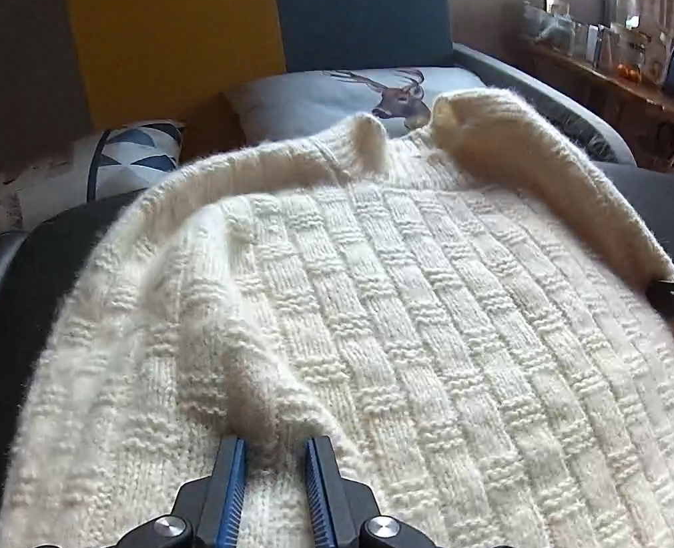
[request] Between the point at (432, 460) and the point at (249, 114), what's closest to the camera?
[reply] The point at (432, 460)
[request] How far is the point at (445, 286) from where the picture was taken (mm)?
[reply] Approx. 187 mm
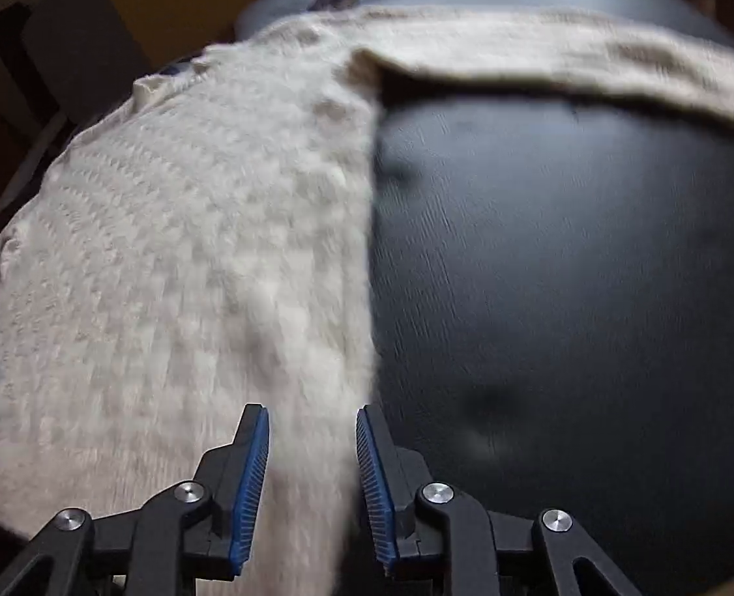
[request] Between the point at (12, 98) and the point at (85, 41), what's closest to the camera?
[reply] The point at (85, 41)
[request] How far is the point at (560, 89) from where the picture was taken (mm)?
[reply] Approx. 195 mm
